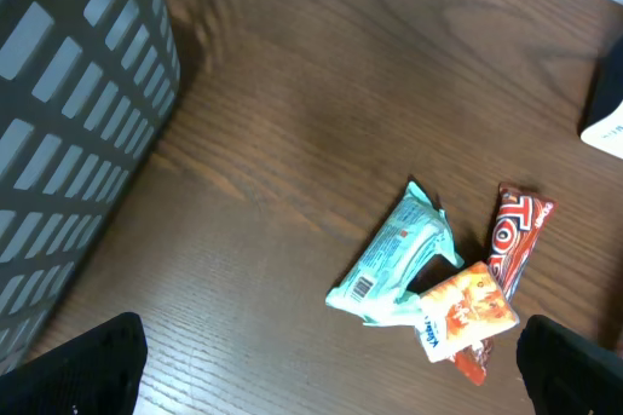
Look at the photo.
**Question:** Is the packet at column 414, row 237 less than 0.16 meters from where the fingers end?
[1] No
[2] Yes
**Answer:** 1

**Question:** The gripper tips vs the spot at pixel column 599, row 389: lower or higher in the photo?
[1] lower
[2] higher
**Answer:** 2

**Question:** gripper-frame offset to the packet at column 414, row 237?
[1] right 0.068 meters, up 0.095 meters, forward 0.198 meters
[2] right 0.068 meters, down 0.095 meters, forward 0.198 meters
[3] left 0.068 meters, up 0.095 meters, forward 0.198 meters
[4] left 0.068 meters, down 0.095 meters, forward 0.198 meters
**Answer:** 2

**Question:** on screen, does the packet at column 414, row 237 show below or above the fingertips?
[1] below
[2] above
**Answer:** 2

